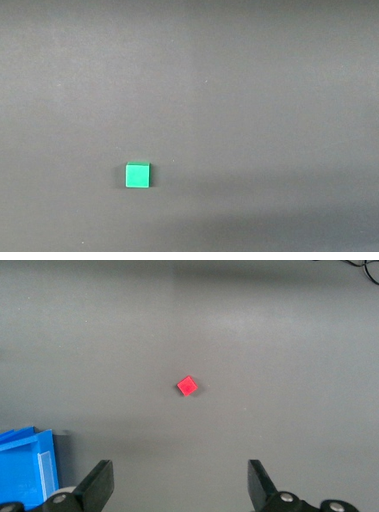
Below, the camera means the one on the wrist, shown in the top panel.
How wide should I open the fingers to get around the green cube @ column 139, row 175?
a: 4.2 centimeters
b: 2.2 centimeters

a

